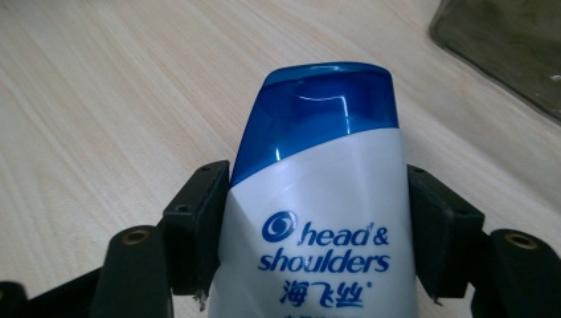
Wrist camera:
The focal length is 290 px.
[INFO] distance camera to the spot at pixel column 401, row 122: 13 cm
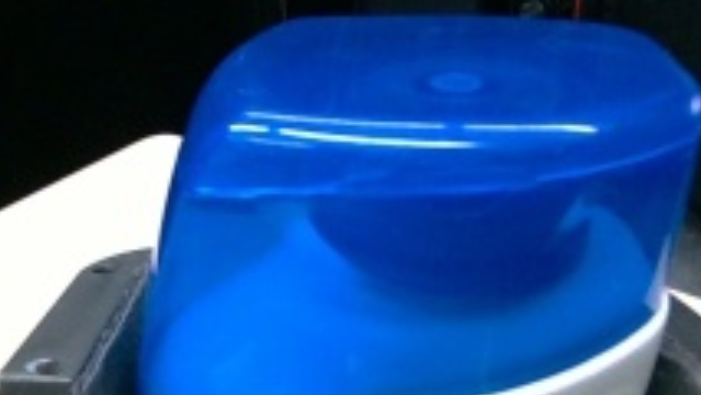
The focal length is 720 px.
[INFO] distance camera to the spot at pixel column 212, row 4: 126 cm
